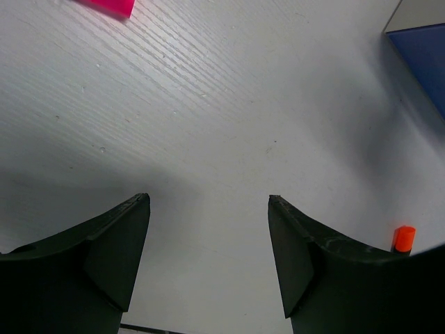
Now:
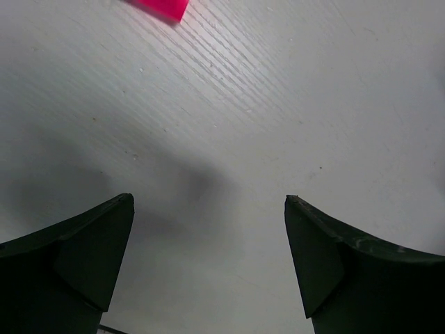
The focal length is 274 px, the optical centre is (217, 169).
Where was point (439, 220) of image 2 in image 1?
[381, 177]
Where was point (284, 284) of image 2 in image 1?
[258, 253]
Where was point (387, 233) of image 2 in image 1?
[340, 194]
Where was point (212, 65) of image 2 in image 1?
[164, 56]
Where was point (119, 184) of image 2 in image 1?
[90, 178]
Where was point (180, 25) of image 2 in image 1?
[130, 20]
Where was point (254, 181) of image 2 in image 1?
[218, 160]
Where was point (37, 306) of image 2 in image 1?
on the gripper
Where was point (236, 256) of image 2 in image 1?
[210, 232]
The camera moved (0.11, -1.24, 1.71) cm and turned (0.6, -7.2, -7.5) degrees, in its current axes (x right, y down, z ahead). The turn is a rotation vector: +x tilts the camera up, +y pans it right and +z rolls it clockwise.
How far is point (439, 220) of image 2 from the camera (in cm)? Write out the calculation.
In image 1: (381, 177)
Lens distortion: small
With the camera's turn undone = (381, 177) rotated by (-0.6, 7.2, 7.5) degrees = (429, 206)
Disparity in y = 206 − 220 = -14 px
Pixels from centre = 206 − 169 = 37 px
Depth = (focal length × move down − pixels from centre × move ahead) ÷ disparity = (274 × (-1.24) − 37 × 1.71) ÷ (-14) = (-339.76 − 63.27) ÷ (-14) = -403.03 ÷ (-14) = 28.8 cm
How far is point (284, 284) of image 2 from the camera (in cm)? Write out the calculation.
In image 1: (258, 253)
Lens distortion: small
With the camera's turn undone = (258, 253) rotated by (-0.6, 7.2, 7.5) degrees = (282, 265)
Disparity in y = 265 − 284 = -19 px
Pixels from centre = 265 − 169 = 96 px
Depth = (focal length × move down − pixels from centre × move ahead) ÷ disparity = (274 × (-1.24) − 96 × 1.71) ÷ (-19) = (-339.76 − 164.16) ÷ (-19) = -503.92 ÷ (-19) = 26.5 cm
